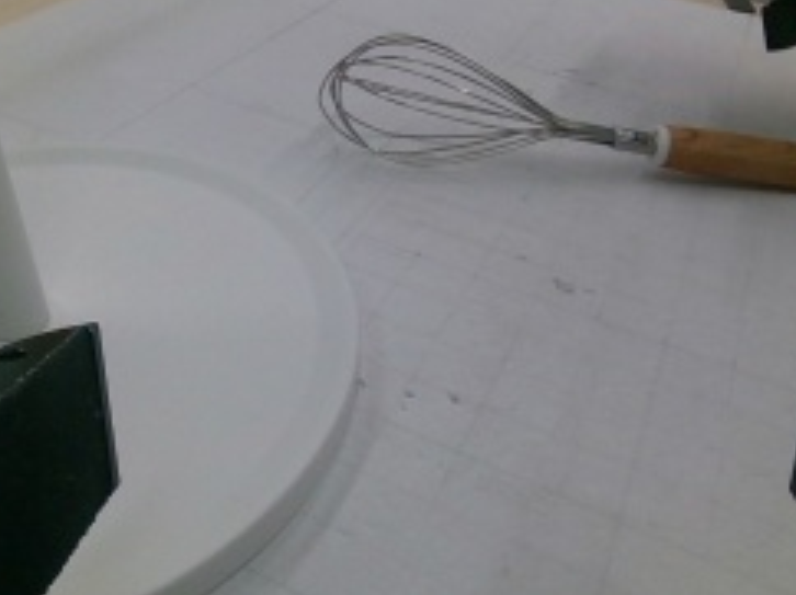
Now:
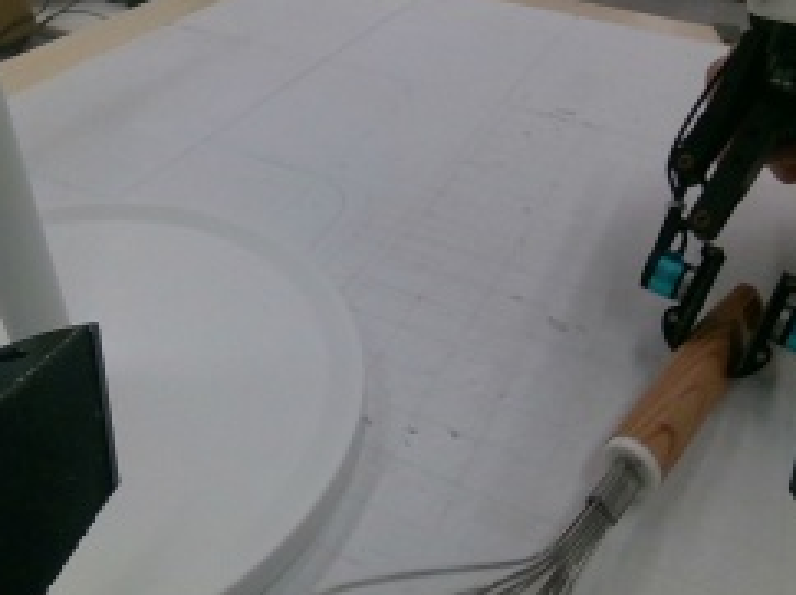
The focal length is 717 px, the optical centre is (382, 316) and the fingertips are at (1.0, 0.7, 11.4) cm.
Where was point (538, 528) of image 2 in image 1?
[545, 500]
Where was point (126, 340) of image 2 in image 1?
[101, 292]
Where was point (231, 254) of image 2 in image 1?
[216, 204]
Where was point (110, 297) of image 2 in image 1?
[82, 245]
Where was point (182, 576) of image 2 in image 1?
[157, 546]
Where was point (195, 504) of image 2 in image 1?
[174, 468]
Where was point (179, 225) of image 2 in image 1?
[159, 172]
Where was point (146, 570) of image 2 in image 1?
[117, 539]
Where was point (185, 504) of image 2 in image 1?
[163, 468]
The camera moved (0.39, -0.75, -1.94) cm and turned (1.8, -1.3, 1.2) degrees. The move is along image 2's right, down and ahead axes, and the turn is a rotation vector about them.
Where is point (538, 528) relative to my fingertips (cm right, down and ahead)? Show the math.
Match in image 1: (545, 500)
Lens distortion: small
With the camera's turn undone = (545, 500) rotated by (-1.8, 1.3, -1.2) degrees = (568, 522)
Parallax in x = 568 − 538 = 30 px
Pixels from centre = 568 − 382 = 186 px
Depth = (focal length × move right − pixels from centre × move ahead) / parallax = (717 × 0.39 − 186 × (-1.94)) / 30 = (279.63 − (-360.84)) / 30 = 640.47 / 30 = 21.3 cm
Right of the camera = (x − centre x) × depth / focal length = (538 − 382) × 21.3 / 717 = 4.6 cm
Down from the camera = (y − centre y) × depth / focal length = (528 − 316) × 21.3 / 717 = 6.3 cm
Offset = (right, down, depth) − fingertips = (4.6, 6.3, 21.3) − (1.0, 0.7, 11.4) = (3.6, 5.6, 9.9) cm
Would the fingertips close on that exact spot? no
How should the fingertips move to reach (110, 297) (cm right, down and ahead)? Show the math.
Match in image 1: (82, 245)
Lens distortion: small
With the camera's turn undone = (82, 245) rotated by (-1.8, 1.3, -1.2) degrees = (100, 274)
Parallax in y = 274 − 297 = -23 px
Pixels from centre = 274 − 316 = -42 px
Depth = (focal length × move down − pixels from centre × move ahead) / parallax = (717 × (-0.75) − (-42) × (-1.94)) / (-23) = (-537.75 − 81.48) / (-23) = -619.23 / (-23) = 26.9 cm
Right of the camera = (x − centre x) × depth / focal length = (110 − 382) × 26.9 / 717 = -10.2 cm
Down from the camera = (y − centre y) × depth / focal length = (297 − 316) × 26.9 / 717 = -0.7 cm
Offset = (right, down, depth) − fingertips = (-10.2, -0.7, 26.9) − (1.0, 0.7, 11.4) = (-11.2, -1.4, 15.5) cm
Would the fingertips close on that exact spot? no
